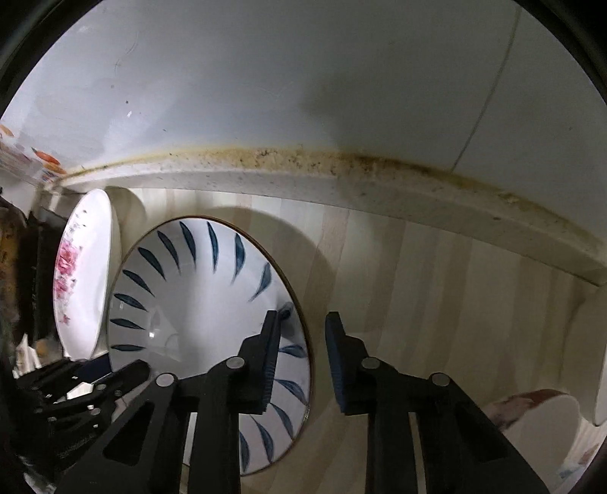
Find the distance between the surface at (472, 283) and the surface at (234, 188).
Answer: 17.4 cm
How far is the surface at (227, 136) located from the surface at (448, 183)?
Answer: 12.0 cm
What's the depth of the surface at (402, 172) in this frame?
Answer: 10.4 cm
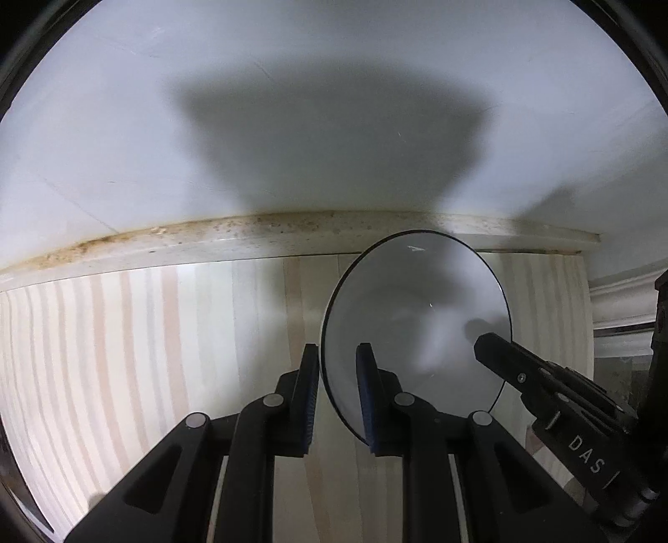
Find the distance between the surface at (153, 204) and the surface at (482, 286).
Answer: 22.0 cm
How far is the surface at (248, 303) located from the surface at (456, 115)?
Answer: 18.2 cm
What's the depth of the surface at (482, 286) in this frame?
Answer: 14.1 cm
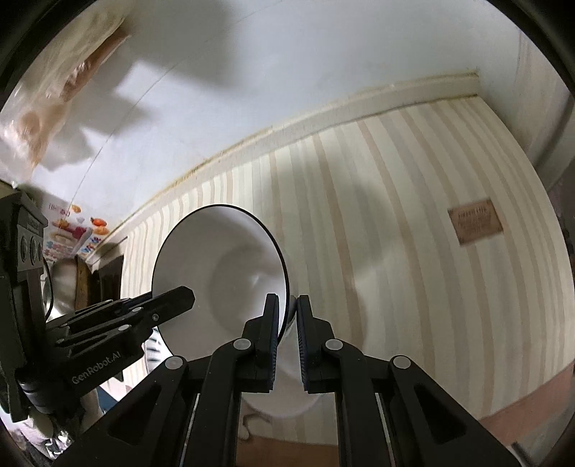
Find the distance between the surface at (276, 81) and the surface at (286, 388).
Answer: 40.4 cm
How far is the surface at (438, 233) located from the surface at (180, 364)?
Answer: 26.9 cm
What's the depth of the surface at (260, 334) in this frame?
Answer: 8.6 cm
